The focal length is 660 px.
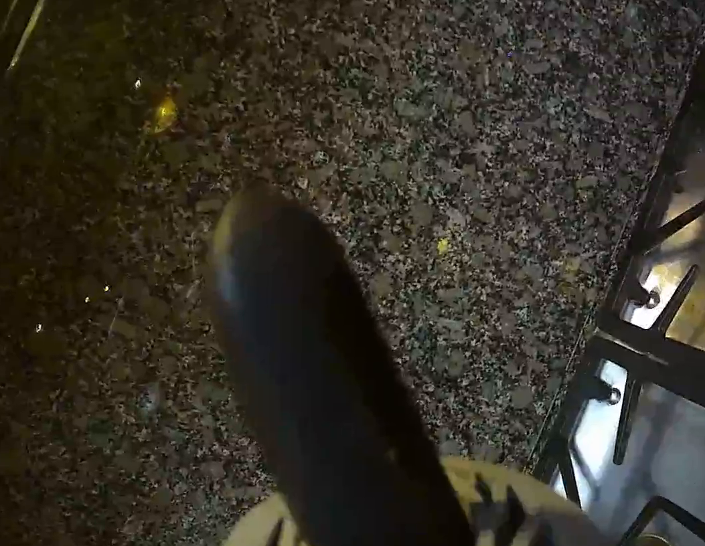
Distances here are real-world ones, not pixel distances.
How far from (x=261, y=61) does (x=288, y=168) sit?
0.282 feet

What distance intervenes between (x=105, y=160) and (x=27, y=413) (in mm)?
206

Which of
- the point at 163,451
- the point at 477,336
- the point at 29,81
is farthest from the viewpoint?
the point at 477,336

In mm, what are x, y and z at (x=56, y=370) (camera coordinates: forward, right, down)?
(511, -232, 75)

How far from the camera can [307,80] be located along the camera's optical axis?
52.5cm

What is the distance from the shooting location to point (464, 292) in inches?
22.13

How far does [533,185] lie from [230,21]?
287 millimetres

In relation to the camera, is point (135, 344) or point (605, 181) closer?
point (135, 344)

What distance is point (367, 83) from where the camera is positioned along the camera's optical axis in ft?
1.75

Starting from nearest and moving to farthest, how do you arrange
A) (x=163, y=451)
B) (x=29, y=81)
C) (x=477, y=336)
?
(x=29, y=81), (x=163, y=451), (x=477, y=336)

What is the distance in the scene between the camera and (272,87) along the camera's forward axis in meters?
0.52

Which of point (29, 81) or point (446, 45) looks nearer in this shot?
point (29, 81)

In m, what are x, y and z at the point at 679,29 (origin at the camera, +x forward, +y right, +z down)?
(0.576, 0.306, -0.233)

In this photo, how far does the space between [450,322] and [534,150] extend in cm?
17.0

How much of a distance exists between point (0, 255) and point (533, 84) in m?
0.46

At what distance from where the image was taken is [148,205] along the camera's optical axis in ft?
1.68

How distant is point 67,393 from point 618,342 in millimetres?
432

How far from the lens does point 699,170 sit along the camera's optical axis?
46.1cm

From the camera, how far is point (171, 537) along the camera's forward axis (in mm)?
536

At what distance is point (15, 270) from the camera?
0.50m

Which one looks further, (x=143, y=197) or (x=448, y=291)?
(x=448, y=291)

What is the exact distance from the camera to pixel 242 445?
54.1cm

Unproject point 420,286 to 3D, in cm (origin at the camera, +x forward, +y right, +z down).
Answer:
(55.5, 5.7, 1.1)
